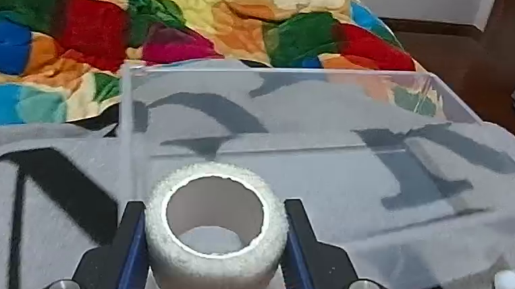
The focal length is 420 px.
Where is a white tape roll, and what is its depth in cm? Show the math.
Position in the image: (199, 197)
Edge pixels: (146, 236), (286, 236)
Size in the image = 286 - 146 = 140 px
Physical size ≈ 3.5 cm
Depth = focal length · physical size / size in the image = 420 · 3.5 / 140 = 10.5 cm
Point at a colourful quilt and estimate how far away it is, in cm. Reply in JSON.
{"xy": [48, 24], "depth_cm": 62.3}
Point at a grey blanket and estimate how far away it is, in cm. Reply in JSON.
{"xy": [427, 203], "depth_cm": 28.9}
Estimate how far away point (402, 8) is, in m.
2.070
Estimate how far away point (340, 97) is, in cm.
31.5
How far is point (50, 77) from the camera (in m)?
0.594
